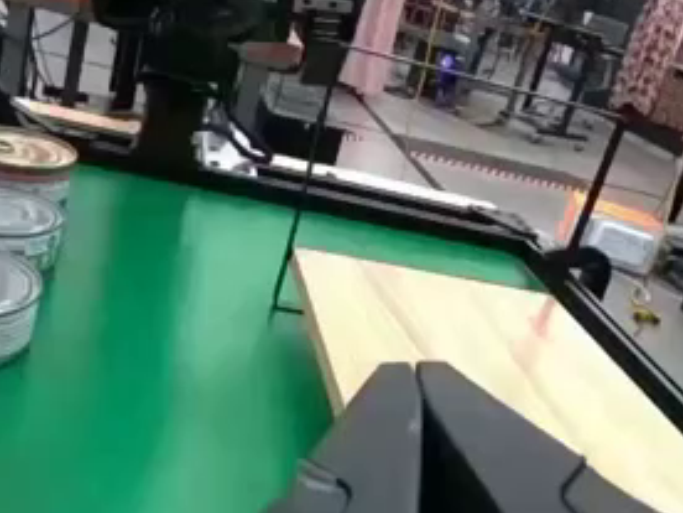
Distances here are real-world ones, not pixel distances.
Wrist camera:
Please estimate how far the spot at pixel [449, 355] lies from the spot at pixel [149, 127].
0.414 m
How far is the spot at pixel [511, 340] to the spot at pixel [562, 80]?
4.268 m
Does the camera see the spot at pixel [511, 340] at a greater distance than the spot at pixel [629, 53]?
No
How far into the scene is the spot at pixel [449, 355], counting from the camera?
0.435 m
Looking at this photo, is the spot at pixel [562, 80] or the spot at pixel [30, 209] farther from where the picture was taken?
The spot at pixel [562, 80]
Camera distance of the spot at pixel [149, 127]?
0.732 m
